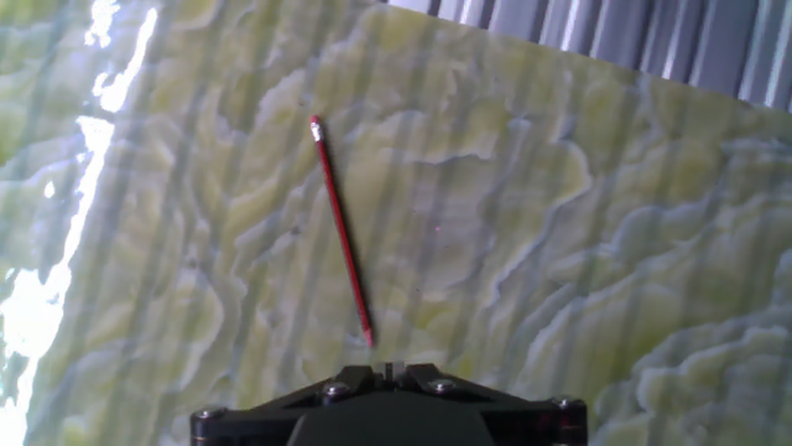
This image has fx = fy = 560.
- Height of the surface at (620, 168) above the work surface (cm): 0.0
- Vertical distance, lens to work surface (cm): 42.1
